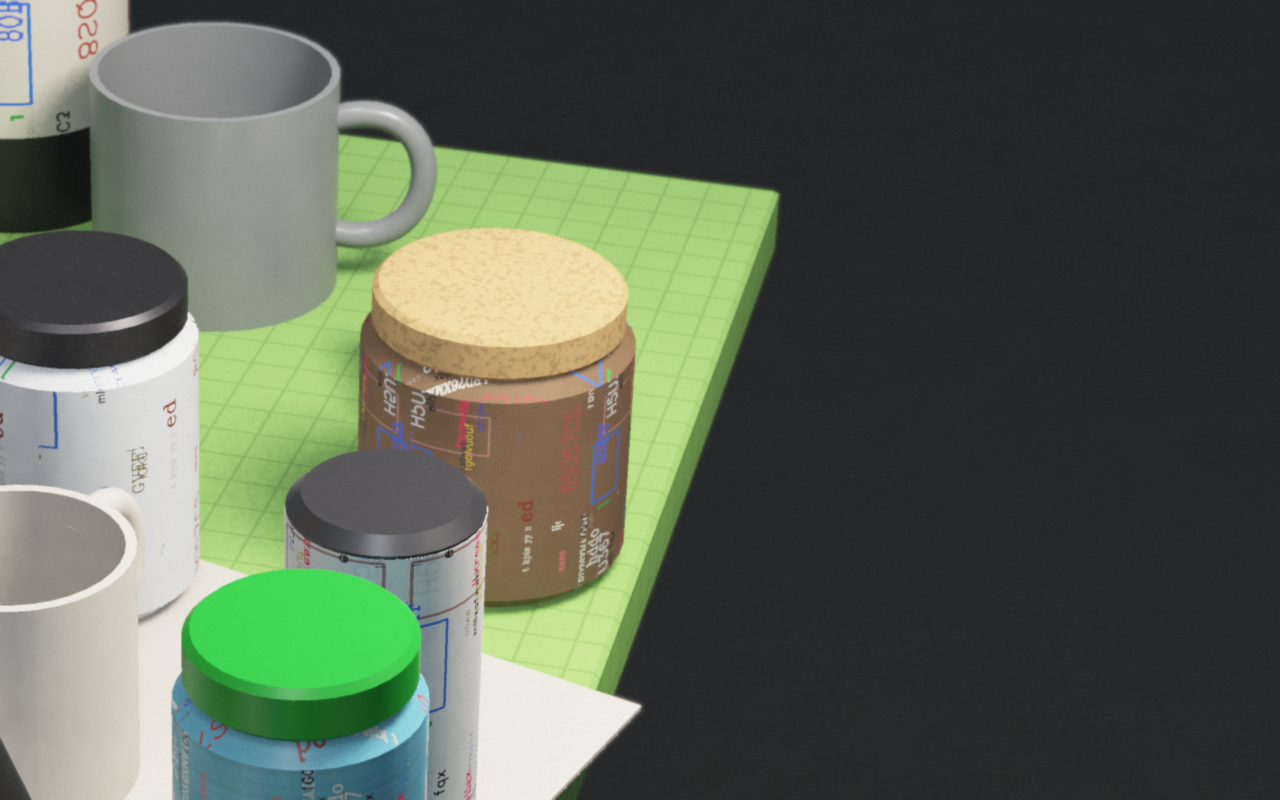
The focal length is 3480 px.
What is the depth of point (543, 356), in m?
1.076
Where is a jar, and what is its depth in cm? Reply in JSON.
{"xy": [104, 386], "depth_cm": 104.6}
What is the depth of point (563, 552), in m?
1.110
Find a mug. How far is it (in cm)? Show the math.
Position in the image: (239, 171)
Edge pixels: (113, 42), (336, 253)
Apparent size = sqrt((336 - 113)^2 + (253 - 42)^2) = 307 px
Actual size ≈ 11.4 cm
Distance = focal length * actual size / apparent size = 3480 * 11.4 / 307 = 129.2 cm
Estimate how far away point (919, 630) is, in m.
2.734
